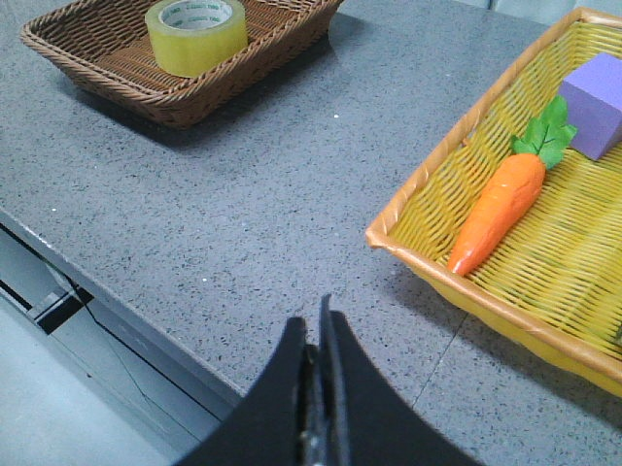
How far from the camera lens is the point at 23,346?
1.225 meters

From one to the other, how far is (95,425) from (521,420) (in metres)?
1.057

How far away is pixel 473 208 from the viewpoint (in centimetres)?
37.8

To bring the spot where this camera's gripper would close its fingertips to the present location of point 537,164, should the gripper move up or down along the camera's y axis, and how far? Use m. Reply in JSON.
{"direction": "up", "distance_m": 0.078}

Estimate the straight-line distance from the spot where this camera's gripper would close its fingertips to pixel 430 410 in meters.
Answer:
0.216

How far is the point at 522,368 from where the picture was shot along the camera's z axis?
1.044ft

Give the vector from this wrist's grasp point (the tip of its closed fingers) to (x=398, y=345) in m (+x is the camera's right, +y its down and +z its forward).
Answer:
(0.060, 0.053, 0.215)

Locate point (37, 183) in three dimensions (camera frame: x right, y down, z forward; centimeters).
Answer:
(-25.1, -3.5, 44.7)

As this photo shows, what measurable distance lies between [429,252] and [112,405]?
3.350 feet

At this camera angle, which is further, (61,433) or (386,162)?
(61,433)

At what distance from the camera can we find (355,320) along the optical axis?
34.4 cm

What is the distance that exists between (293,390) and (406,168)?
396 millimetres

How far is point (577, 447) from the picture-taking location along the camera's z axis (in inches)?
11.21

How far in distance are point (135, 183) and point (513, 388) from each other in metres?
0.353

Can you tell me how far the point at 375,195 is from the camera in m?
0.431

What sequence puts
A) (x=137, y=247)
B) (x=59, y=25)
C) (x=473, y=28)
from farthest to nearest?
(x=473, y=28)
(x=59, y=25)
(x=137, y=247)

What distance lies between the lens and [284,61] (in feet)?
1.854

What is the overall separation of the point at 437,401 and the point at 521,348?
7.3 centimetres

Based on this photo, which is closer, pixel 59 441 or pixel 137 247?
pixel 137 247

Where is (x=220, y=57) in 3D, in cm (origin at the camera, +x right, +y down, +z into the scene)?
(-9.7, -18.1, 52.9)

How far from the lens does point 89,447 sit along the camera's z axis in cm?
105.9

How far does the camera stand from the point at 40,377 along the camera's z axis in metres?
1.171

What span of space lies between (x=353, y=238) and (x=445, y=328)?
0.104 metres

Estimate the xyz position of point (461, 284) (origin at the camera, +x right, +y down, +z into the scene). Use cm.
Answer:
(9.0, 3.7, 28.4)

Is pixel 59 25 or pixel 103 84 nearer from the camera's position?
pixel 103 84

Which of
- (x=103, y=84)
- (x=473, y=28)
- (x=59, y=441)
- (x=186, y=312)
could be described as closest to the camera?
(x=186, y=312)

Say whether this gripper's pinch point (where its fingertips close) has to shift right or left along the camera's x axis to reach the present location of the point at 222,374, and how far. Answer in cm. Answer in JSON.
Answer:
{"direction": "left", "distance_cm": 6.0}
